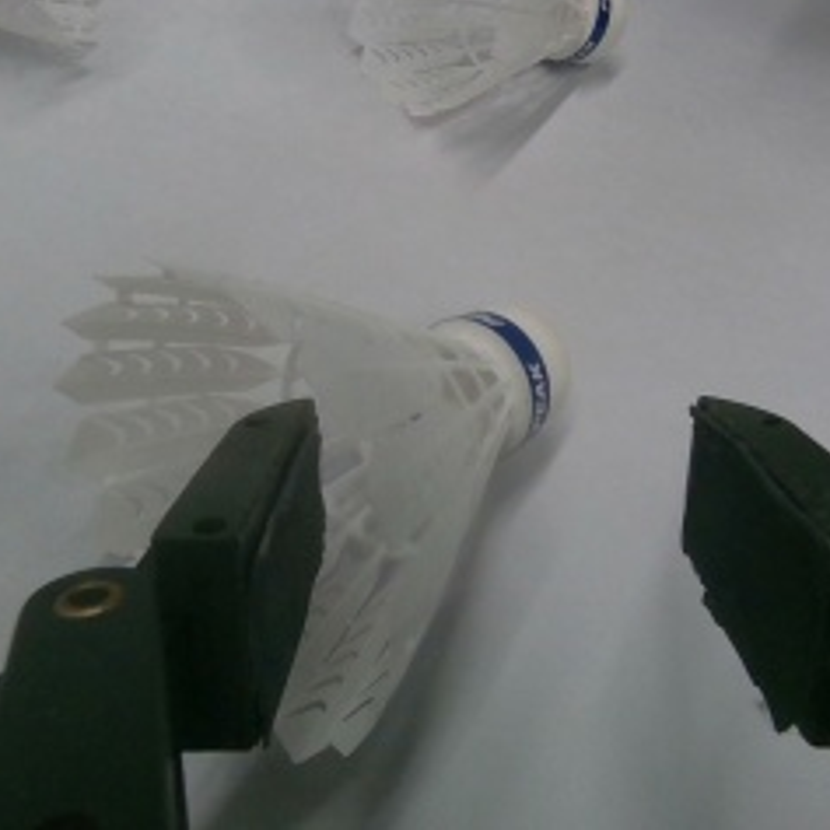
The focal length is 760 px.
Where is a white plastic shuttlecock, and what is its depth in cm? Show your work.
Position in the image: (450, 40)
Edge pixels: (362, 52), (600, 52)
Span in pixels = 600 − 362 = 238 px
Physical span ≈ 7.2 cm
Depth = focal length × physical span / span in pixels = 760 × 7.2 / 238 = 23.0 cm
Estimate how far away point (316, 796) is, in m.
0.108
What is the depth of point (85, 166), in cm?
17.2
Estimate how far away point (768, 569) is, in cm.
7.9
